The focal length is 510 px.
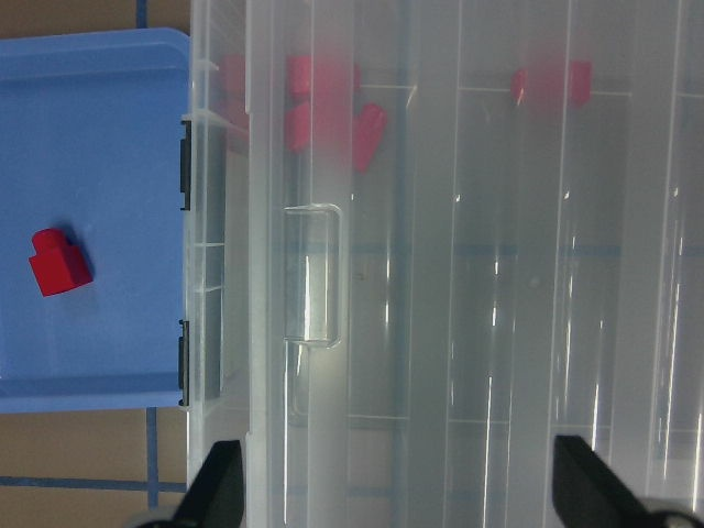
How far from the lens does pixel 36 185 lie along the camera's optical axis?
47.7 cm

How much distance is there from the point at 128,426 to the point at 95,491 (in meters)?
0.077

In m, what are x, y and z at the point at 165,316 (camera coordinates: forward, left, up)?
(0.483, 0.179, -0.047)

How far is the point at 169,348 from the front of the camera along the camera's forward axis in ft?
1.595

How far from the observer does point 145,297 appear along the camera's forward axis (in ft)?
1.583

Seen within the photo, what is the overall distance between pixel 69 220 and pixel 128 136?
97mm

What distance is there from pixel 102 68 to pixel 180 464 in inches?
14.96

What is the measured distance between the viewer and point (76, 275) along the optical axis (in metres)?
0.464

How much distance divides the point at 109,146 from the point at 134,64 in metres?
0.078

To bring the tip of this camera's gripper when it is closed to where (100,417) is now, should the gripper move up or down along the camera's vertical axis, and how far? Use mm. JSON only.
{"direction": "down", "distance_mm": 90}

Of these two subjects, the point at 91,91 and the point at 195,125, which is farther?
the point at 91,91

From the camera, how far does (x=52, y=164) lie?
47.5 cm

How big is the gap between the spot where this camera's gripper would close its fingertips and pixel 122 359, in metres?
0.406

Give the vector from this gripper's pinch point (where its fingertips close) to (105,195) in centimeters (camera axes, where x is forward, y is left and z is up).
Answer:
(31.5, 24.5, 12.4)

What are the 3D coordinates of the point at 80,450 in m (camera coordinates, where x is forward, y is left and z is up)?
(0.501, 0.270, -0.182)

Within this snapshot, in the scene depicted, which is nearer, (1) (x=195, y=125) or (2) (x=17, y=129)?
(1) (x=195, y=125)

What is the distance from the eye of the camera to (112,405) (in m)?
0.471

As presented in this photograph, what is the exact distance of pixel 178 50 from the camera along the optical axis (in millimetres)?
442

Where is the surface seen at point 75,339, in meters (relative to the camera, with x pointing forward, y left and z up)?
(0.490, 0.269, -0.070)

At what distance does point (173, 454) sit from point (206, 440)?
0.698ft

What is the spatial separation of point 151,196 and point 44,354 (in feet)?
0.617

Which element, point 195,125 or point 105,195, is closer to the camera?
point 195,125

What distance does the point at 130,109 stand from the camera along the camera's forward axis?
18.39 inches

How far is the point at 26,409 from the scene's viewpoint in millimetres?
476
